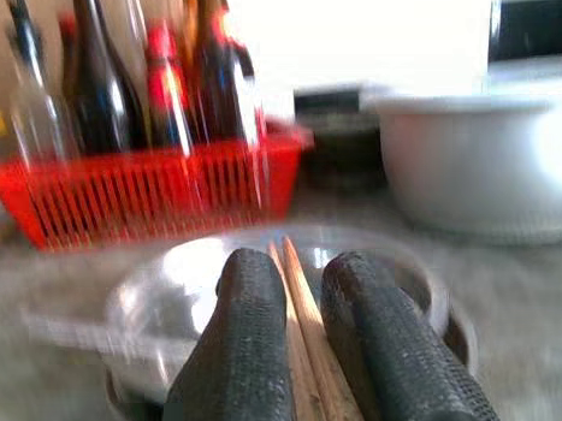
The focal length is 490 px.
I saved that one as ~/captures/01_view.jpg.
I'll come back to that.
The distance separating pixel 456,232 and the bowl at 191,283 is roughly 238mm.
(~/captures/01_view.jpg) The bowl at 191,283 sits 270mm from the camera.
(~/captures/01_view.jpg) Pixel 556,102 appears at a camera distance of 332mm.
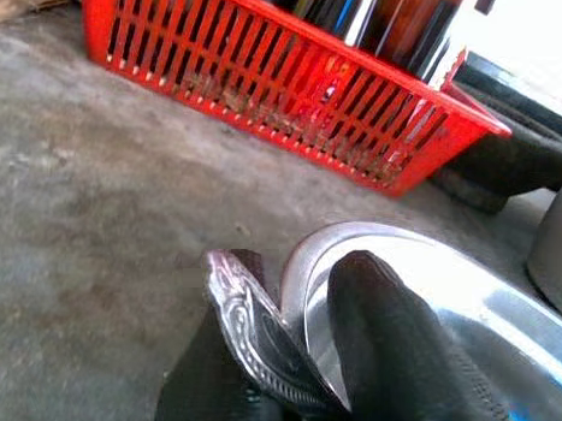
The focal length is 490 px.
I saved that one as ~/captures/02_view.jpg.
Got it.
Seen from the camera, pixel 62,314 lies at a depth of 142mm.
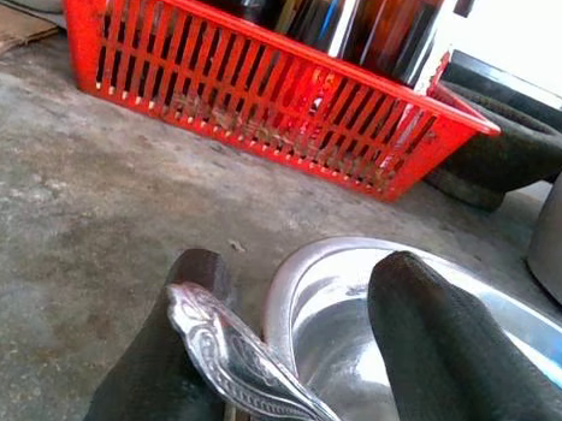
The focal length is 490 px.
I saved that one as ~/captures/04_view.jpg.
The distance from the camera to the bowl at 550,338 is 195mm.
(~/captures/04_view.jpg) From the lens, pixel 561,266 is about 334mm away.
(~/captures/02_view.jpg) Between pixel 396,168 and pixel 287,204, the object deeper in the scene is pixel 396,168.
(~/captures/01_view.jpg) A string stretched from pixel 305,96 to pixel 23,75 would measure 364mm.
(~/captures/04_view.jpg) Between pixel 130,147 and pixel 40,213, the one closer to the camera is pixel 40,213.
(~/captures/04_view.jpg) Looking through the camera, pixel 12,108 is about 262mm away.
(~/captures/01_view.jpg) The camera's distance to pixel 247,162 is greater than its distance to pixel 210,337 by 378mm.
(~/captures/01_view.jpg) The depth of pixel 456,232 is 406mm.
